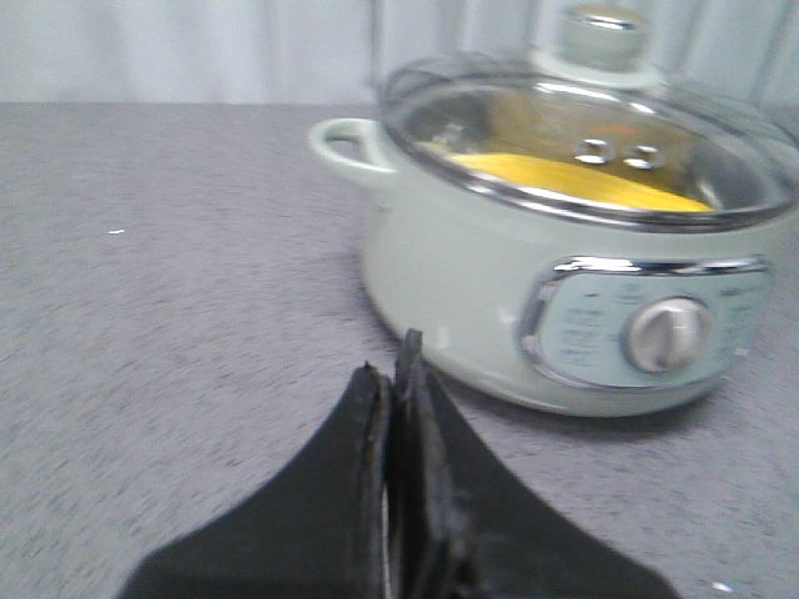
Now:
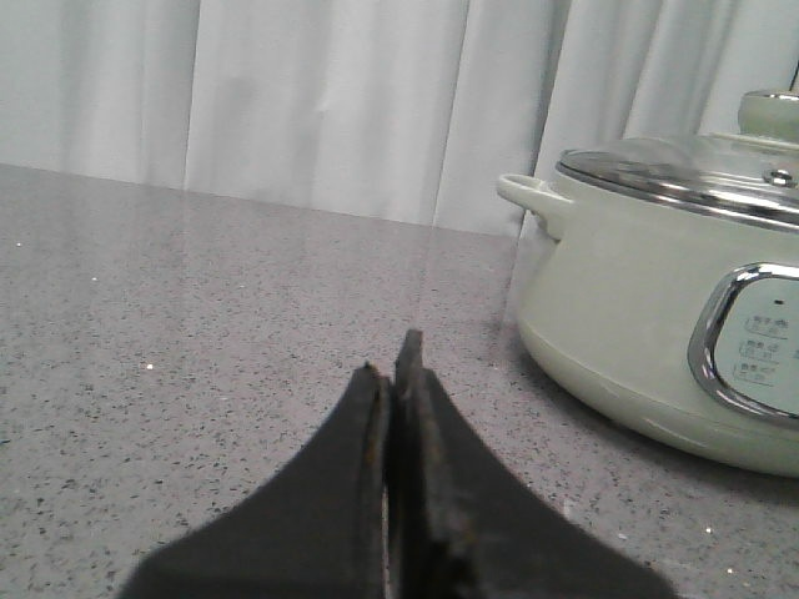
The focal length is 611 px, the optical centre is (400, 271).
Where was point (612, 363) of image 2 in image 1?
[450, 342]
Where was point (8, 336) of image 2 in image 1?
out of view
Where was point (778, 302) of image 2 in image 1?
[591, 295]
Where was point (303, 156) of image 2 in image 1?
[107, 41]
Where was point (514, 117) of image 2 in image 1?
out of view
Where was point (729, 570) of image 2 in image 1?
hidden
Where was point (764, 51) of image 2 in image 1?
out of view
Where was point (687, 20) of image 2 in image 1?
out of view
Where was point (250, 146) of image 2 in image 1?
[35, 39]
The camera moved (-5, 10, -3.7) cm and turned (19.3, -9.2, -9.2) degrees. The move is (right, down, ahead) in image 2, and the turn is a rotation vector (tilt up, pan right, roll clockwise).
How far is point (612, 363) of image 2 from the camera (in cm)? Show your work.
In image 1: (450, 342)
Lens distortion: small
Corrected for the turn = (450, 342) rotated by (-19.3, 9.2, 9.2) degrees = (531, 590)
Shift in y = 590 - 363 = 227 px
Pixels from centre = 590 - 271 = 319 px
Depth = (focal length * move down - pixels from centre * move ahead) / shift = (611 * 10 - 319 * (-3.7)) / 227 = (6110 - (-1180.3)) / 227 = 7290.3 / 227 = 32.1 cm
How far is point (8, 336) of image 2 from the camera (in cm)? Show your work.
In image 1: out of view, so can't triangulate
Estimated depth ~ 35.2 cm
